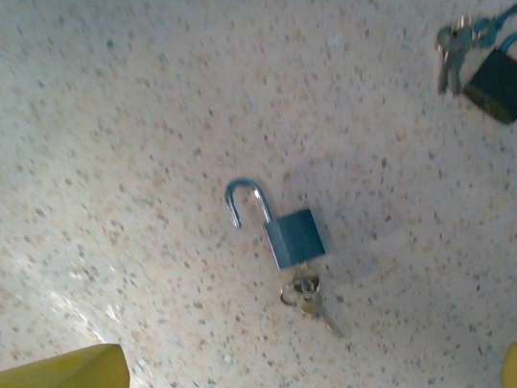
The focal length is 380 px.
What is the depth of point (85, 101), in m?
0.190
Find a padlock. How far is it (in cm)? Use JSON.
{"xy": [502, 87], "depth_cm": 19.4}
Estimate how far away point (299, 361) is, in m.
0.186
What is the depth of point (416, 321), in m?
0.192
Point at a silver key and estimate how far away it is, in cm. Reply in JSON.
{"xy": [455, 42], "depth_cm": 20.5}
